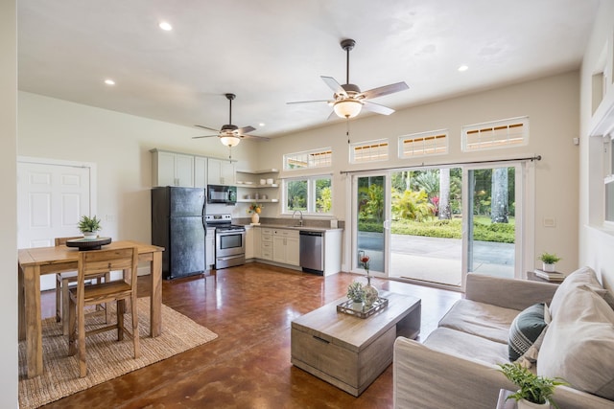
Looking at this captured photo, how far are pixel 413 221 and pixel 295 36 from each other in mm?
6706

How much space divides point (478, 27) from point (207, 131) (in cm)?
540

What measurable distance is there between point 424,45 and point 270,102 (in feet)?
8.13

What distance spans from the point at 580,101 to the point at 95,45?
5516 millimetres

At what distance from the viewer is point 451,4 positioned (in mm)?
2381

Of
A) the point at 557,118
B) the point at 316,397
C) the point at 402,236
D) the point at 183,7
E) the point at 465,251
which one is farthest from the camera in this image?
the point at 402,236

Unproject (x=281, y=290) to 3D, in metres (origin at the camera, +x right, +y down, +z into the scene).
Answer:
(-0.40, 1.37, 4.56)

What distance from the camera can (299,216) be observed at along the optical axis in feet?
22.0

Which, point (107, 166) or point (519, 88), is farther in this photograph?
point (107, 166)

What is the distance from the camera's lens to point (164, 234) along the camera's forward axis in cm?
530

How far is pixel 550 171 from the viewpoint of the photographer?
3.76 meters

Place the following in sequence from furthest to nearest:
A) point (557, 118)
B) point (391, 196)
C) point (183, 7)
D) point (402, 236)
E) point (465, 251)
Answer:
point (402, 236) > point (391, 196) > point (465, 251) > point (557, 118) > point (183, 7)

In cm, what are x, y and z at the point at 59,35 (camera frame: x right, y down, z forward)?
(-243, -165, 282)

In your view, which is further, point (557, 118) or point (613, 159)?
point (557, 118)

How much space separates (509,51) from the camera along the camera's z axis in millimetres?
3115

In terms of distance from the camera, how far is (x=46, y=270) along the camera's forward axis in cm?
238

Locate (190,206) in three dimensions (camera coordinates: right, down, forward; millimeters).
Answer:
(-2220, 37, 5492)

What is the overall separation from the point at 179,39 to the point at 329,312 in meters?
3.03

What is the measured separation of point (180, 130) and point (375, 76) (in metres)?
4.23

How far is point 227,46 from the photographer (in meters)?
3.03

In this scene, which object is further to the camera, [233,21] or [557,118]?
[557,118]

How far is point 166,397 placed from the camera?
2037 millimetres

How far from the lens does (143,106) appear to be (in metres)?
4.88
